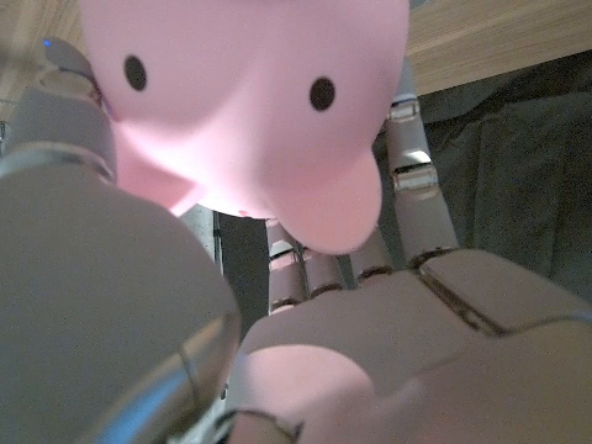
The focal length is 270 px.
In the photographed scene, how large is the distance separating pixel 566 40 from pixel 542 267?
279mm

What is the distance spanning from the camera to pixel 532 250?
425 mm

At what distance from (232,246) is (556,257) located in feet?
2.50

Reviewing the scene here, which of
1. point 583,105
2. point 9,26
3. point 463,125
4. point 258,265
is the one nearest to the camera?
point 9,26

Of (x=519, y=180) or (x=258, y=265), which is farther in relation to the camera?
(x=258, y=265)

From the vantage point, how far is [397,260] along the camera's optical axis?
55.4cm

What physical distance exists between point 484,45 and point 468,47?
1.8 cm

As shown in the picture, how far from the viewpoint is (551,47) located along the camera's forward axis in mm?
366

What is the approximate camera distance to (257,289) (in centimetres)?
83.6

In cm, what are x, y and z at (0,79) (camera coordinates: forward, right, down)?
(36.9, -40.2, -17.7)

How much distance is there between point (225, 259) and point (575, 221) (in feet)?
2.72

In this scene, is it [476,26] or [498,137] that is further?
[498,137]

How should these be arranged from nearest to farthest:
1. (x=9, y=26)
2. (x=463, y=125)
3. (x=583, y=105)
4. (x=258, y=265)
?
(x=9, y=26)
(x=583, y=105)
(x=463, y=125)
(x=258, y=265)

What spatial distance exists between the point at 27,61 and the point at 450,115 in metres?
0.61

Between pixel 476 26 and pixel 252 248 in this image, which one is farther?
pixel 252 248

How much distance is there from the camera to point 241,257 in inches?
34.17

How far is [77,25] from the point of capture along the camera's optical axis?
0.27 metres

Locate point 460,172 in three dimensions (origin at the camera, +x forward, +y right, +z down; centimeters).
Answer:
(48.0, 28.2, -7.8)

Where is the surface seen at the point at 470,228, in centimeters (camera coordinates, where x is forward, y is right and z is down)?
(47.4, 29.6, 1.1)

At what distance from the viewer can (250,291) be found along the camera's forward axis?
2.795ft

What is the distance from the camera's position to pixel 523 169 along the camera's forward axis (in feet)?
1.41

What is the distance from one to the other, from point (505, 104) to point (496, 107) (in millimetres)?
11

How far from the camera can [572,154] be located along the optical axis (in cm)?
39.5
